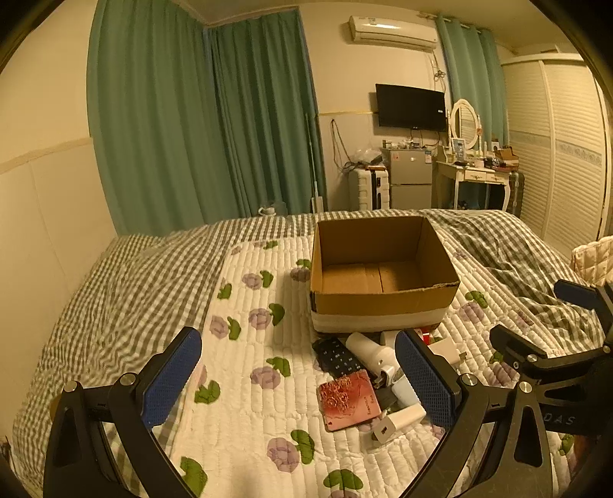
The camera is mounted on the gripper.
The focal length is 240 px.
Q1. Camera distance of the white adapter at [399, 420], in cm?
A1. 19.8 cm

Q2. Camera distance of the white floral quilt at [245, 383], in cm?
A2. 28.2 cm

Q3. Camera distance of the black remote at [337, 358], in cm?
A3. 32.2 cm

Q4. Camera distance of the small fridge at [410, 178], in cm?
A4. 171.4 cm

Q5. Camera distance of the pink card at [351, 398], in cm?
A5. 25.3 cm

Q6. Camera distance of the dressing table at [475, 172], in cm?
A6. 151.6 cm

